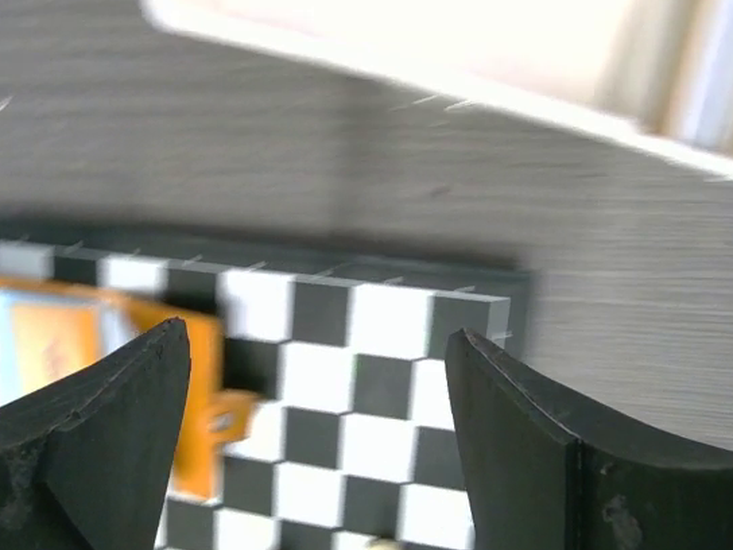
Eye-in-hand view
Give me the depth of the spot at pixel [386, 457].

31.2 cm

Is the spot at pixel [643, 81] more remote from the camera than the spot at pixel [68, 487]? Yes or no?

Yes

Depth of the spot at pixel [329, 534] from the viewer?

32.7 cm

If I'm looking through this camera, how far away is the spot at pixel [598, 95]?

27.8 cm

